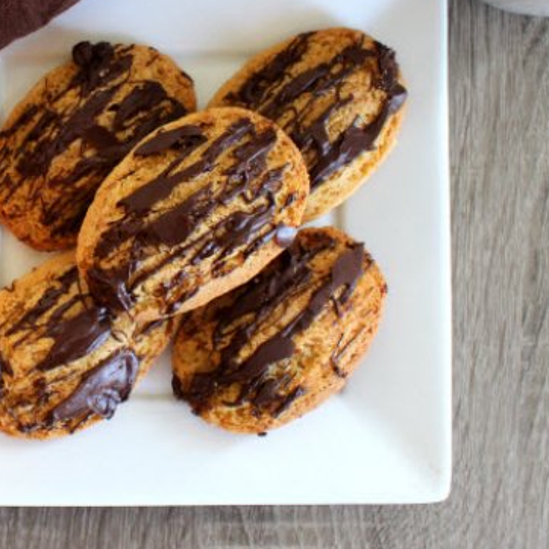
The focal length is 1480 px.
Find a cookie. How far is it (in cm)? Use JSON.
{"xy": [193, 213], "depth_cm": 44.1}
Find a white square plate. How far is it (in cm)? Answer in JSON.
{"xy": [152, 422], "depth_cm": 49.3}
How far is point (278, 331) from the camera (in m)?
0.470
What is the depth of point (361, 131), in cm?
46.9
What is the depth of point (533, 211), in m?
0.514
